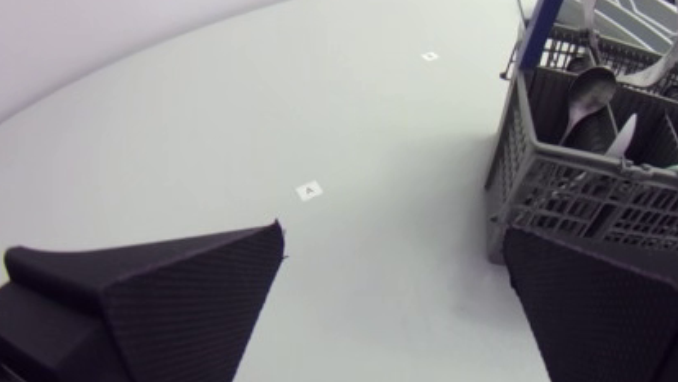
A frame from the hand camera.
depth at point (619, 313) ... 0.05 metres
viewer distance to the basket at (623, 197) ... 0.16 metres
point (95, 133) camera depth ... 0.37 metres
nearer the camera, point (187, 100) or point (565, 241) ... Point (565, 241)
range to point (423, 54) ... 0.42 metres
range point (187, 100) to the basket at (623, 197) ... 0.42 metres
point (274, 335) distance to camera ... 0.23 metres
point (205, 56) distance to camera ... 0.45 metres
